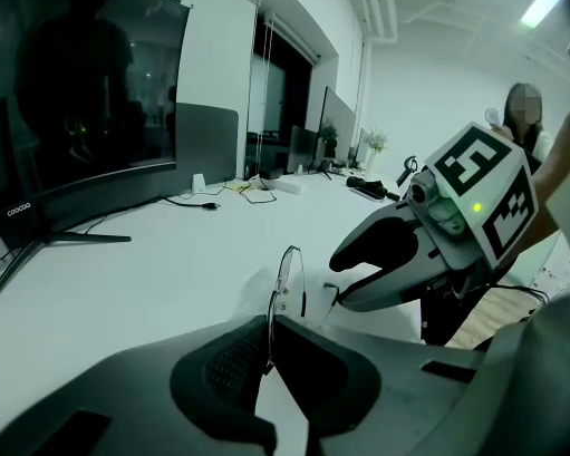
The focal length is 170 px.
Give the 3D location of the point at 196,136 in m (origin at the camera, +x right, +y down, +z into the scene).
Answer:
(-0.245, -0.264, 0.411)

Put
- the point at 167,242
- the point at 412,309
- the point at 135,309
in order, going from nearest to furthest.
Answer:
the point at 135,309, the point at 412,309, the point at 167,242

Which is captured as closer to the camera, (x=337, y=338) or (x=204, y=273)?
(x=337, y=338)

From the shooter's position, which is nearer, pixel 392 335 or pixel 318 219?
pixel 392 335

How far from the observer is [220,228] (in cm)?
32.6

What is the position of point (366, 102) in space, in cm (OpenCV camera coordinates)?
(128.6, -195.6, 218.2)

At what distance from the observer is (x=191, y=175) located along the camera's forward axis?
0.45 m

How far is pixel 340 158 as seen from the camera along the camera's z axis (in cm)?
121.4

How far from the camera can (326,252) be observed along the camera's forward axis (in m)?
0.31

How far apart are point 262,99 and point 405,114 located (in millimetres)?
2257

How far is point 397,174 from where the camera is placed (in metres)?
2.31

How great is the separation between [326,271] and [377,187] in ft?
2.29

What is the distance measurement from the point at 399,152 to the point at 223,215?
2.92 meters

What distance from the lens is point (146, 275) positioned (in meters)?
0.19

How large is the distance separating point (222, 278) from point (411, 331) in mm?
266

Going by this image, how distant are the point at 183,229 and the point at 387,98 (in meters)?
3.20

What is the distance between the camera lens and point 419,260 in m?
0.12

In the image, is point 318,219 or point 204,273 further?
point 318,219

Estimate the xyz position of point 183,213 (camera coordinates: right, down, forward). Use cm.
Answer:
(-23.9, -3.7, 35.8)

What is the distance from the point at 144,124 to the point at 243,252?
31.1cm

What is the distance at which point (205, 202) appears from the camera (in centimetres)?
42.9

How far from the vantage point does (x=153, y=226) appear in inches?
11.34

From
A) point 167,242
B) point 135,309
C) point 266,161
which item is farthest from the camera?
point 266,161
